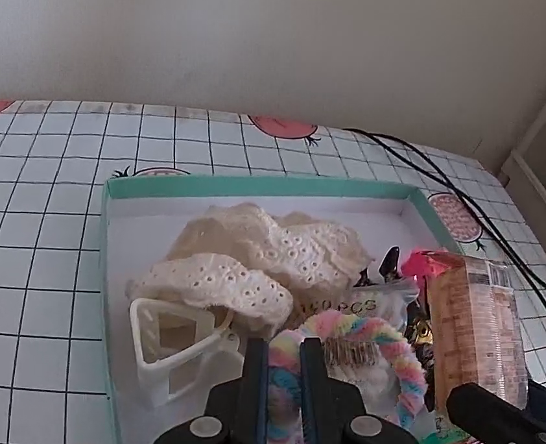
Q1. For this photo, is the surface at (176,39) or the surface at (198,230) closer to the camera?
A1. The surface at (198,230).

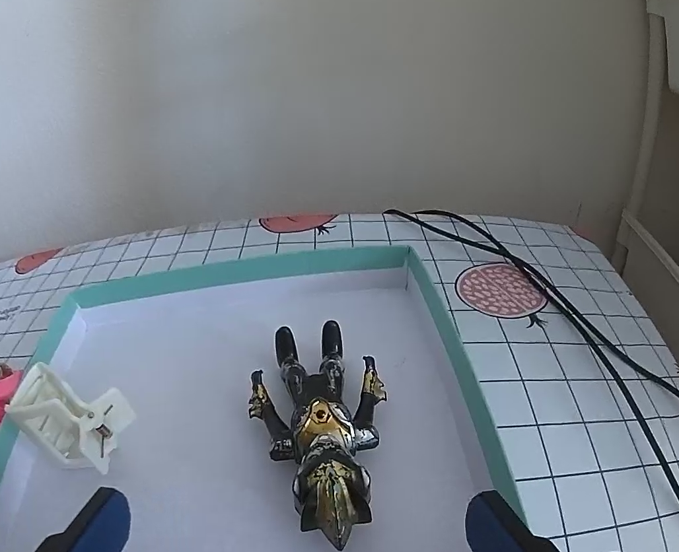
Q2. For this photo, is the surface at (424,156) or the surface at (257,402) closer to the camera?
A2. The surface at (257,402).

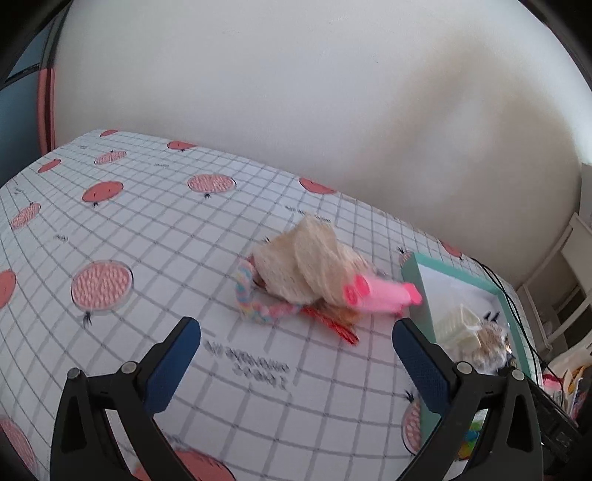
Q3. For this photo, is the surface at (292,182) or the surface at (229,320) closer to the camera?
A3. The surface at (229,320).

